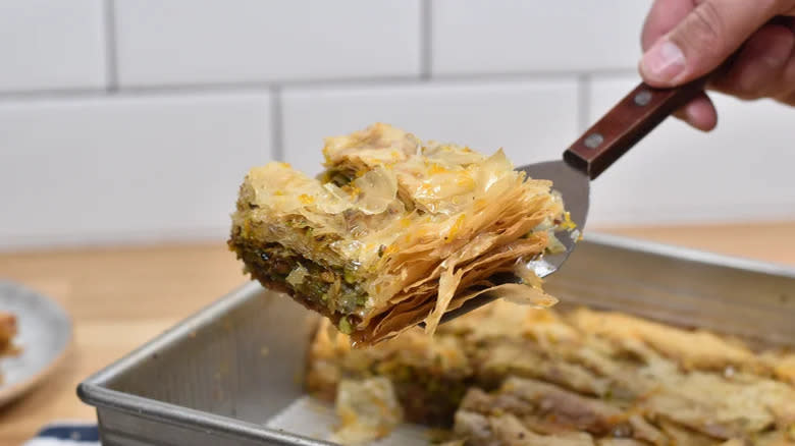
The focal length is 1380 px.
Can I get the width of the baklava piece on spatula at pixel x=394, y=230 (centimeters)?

It's about 4.9 centimeters across.

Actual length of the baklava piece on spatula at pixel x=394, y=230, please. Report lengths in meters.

0.080 meters end to end.

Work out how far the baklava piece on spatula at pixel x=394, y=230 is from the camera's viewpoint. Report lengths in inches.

12.7 inches or so.

